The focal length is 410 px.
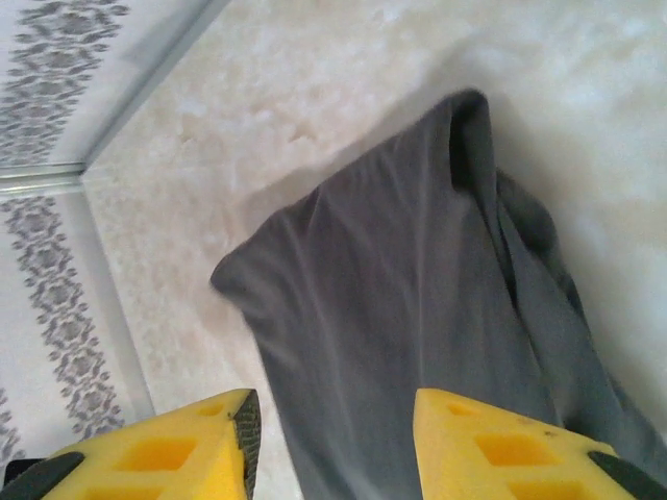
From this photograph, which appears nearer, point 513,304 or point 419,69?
point 513,304

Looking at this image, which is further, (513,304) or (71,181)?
(71,181)

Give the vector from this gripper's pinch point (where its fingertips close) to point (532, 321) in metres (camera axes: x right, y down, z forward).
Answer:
(0.080, -0.008, 0.072)

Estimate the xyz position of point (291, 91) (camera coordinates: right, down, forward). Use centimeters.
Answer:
(-2.9, -11.2, 27.9)

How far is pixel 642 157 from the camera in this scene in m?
0.158

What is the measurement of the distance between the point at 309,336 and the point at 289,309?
23mm

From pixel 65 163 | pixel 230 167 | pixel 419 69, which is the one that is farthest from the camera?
pixel 65 163

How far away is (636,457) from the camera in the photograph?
16.6 centimetres

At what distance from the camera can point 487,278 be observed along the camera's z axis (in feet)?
0.559

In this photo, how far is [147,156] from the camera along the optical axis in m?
0.455

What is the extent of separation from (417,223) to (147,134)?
0.365m

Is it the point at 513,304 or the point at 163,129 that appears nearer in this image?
the point at 513,304

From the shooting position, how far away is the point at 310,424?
304mm

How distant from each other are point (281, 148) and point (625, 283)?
22.4cm

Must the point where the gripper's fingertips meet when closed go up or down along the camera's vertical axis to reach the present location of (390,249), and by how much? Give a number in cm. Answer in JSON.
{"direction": "up", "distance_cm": 3.8}

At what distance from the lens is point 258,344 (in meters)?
0.322

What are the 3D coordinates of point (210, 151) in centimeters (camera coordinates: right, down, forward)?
(-11.0, -9.2, 36.5)

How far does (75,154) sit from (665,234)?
2.324ft

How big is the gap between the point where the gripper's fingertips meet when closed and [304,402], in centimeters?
22.3

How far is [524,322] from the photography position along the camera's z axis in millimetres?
167

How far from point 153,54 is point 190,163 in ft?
0.358

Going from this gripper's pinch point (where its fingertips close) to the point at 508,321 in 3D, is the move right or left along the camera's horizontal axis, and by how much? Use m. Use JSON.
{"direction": "right", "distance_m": 0.071}

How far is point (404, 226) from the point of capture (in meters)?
0.203

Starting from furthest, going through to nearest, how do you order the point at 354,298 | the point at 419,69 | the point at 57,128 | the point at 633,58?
1. the point at 57,128
2. the point at 354,298
3. the point at 419,69
4. the point at 633,58

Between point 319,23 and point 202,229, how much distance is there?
0.761 ft

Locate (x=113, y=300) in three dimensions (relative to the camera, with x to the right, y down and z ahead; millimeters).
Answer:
(-372, 78, 687)

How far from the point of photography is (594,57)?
0.528 feet
